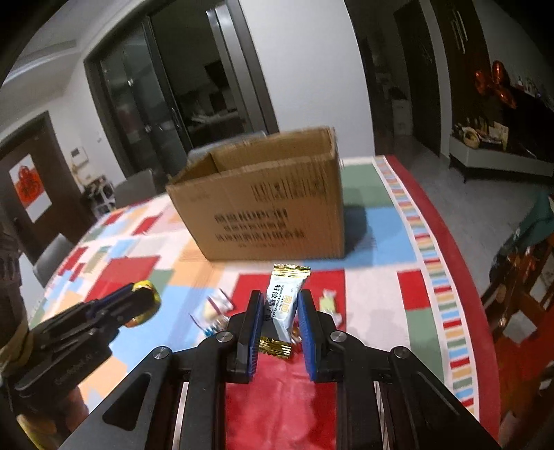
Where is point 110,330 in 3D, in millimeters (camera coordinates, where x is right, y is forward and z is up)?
(-108, 95, -59)

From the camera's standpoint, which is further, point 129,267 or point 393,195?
point 129,267

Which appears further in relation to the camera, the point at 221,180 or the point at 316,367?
the point at 221,180

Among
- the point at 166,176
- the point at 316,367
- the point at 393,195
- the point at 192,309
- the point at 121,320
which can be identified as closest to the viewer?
the point at 316,367

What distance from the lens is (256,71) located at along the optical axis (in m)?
0.990

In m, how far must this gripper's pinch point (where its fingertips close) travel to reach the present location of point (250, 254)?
0.198

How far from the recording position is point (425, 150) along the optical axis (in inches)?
84.75

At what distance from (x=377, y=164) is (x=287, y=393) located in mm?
537

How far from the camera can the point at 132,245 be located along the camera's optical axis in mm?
511

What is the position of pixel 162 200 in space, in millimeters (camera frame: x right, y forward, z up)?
(-445, 711, 145)

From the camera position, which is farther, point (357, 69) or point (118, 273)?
point (357, 69)

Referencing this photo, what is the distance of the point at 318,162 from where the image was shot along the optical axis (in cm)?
19.9

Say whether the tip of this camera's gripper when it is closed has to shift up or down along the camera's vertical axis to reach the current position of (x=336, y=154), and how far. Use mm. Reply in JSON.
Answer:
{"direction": "up", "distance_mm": 125}

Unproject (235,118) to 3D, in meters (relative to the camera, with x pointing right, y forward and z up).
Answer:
(-0.699, 2.956, 1.902)

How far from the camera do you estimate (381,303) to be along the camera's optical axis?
8.88 inches

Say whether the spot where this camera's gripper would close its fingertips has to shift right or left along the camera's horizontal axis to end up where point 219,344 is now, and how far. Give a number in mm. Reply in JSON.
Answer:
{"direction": "left", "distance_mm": 23}

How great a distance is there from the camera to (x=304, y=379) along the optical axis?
7.20 inches

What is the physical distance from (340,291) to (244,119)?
1590 mm

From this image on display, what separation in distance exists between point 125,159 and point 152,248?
1.823 meters

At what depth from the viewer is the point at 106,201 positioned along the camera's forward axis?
1643 millimetres

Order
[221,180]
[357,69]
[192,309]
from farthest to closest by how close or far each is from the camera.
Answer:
[357,69], [192,309], [221,180]

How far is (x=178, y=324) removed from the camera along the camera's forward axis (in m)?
0.272

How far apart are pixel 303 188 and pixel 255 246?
0.123m

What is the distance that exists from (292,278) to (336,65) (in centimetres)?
131.3

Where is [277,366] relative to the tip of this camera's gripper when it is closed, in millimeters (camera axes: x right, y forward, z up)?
(-4, 71, -101)

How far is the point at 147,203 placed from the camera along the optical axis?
0.748 m

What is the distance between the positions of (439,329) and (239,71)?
1.667 metres
